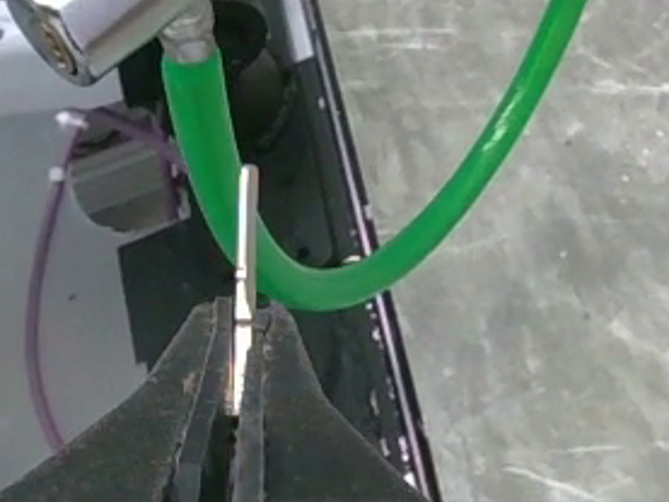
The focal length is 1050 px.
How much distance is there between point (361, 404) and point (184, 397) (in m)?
0.388

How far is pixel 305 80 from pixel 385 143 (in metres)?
0.056

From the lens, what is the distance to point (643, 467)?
443 millimetres

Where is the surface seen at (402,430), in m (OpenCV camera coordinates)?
(0.029, 0.081, 0.479)

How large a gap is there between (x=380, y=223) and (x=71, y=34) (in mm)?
356

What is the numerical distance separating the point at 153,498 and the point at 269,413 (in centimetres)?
2.2

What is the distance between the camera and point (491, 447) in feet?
1.524

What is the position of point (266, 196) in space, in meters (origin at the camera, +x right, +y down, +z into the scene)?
(-0.035, -0.028, 0.527)

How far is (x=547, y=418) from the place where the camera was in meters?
0.461

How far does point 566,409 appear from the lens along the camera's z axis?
45.9cm

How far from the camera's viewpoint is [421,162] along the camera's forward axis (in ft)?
1.690

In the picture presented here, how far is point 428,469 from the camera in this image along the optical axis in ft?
1.544

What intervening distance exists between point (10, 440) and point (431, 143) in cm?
26.3

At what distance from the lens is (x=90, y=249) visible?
1.828 ft

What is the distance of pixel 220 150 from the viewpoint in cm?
21.6

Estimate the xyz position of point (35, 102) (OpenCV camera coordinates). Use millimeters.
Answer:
(-129, -63, 440)

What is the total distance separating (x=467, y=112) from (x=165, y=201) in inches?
6.36

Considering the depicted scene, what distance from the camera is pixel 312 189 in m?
0.519
